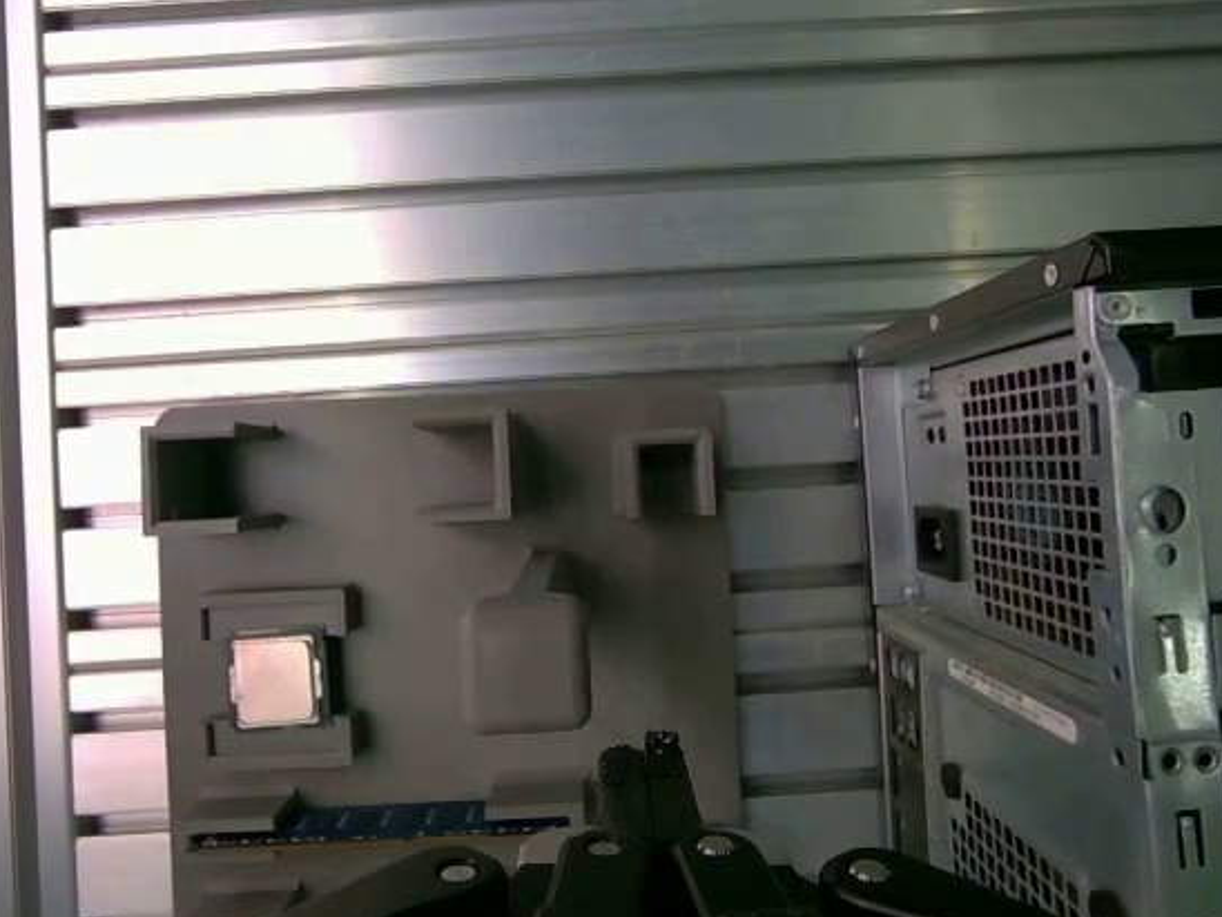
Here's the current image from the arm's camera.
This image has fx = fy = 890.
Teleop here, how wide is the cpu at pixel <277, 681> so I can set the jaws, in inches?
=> about 1.3 inches
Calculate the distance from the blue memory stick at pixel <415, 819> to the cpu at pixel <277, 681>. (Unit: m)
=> about 0.072 meters
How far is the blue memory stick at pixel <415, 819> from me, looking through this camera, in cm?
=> about 32.1 centimeters
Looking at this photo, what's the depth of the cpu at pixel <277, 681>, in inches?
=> about 12.7 inches
